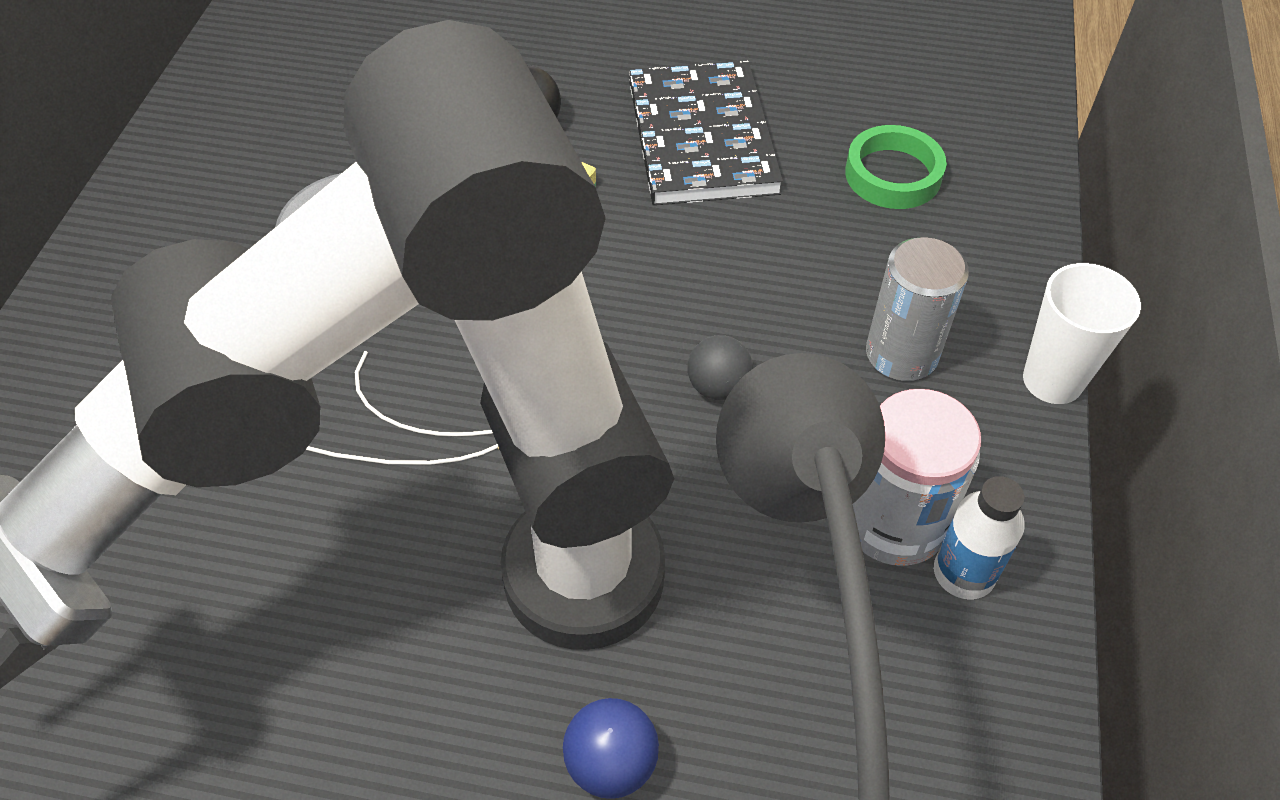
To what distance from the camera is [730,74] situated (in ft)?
4.149

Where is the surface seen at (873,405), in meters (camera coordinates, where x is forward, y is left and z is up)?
(0.734, -0.147, -0.003)

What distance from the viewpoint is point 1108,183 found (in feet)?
4.992

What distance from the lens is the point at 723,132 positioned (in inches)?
47.61

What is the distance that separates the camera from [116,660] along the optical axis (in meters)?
0.882

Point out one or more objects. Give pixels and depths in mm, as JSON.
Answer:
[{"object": "cup", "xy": [1071, 344], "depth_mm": 956}]

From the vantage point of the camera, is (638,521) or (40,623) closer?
(40,623)

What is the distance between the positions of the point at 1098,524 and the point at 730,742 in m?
0.665

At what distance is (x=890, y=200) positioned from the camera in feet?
3.817

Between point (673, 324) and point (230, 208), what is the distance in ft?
1.520

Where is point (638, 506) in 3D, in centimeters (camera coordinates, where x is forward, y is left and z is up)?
(76.3, 0.1, -6.9)

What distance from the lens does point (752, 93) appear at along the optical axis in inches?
49.06

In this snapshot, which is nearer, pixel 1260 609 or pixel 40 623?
pixel 40 623

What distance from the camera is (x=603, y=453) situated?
0.707 metres

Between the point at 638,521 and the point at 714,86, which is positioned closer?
the point at 638,521

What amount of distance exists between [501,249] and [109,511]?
0.295 meters

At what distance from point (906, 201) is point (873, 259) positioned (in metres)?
0.080

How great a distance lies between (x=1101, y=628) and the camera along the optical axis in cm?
125.1
